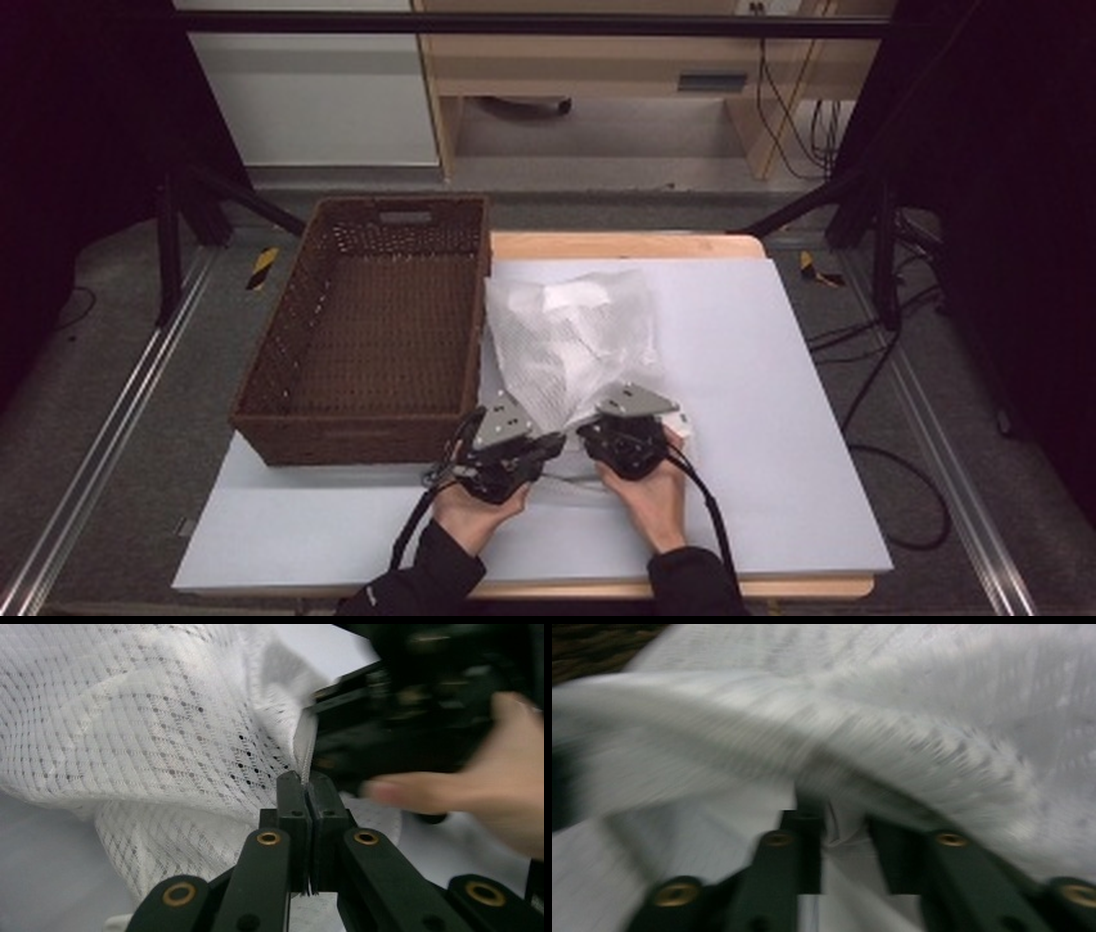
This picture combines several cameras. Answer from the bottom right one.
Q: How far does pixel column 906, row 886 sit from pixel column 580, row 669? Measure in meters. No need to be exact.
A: around 0.18 meters
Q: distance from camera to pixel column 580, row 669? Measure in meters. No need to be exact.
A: around 0.14 meters
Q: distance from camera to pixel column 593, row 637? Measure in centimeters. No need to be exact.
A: around 13 centimeters
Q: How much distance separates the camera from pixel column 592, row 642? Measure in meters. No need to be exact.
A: around 0.14 meters
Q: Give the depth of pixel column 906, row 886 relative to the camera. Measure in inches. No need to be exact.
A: around 3 inches
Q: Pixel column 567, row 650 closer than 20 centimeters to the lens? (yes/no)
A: yes
